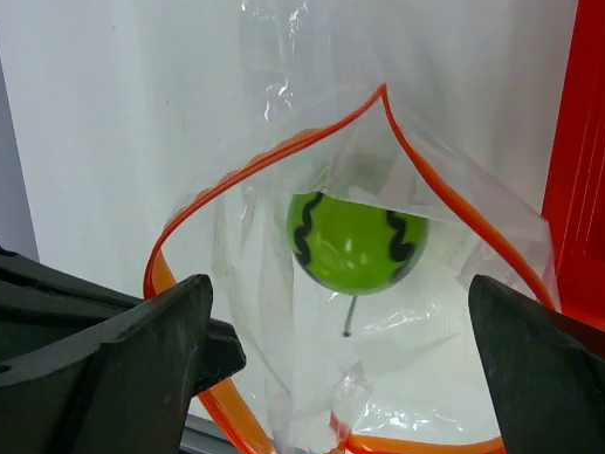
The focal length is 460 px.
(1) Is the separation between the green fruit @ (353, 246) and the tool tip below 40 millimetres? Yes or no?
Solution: No
